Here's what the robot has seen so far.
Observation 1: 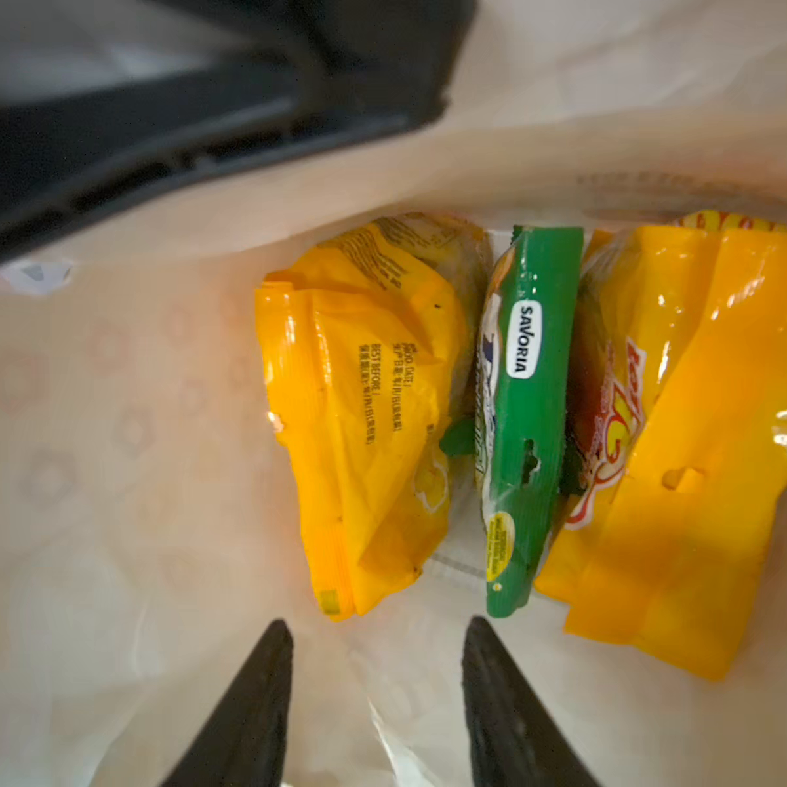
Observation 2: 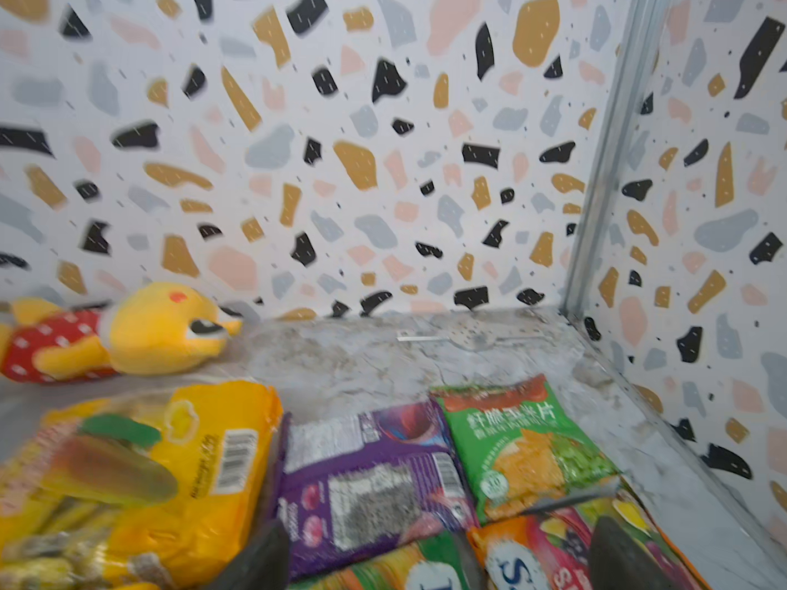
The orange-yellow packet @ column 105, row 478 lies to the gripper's left.
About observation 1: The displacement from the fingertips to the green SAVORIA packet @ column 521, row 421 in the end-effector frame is 4.8 centimeters right, 1.4 centimeters up and 6.2 centimeters forward.
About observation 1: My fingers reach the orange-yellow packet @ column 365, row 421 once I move 0.3 centimeters left, 1.3 centimeters up and 6.5 centimeters forward.
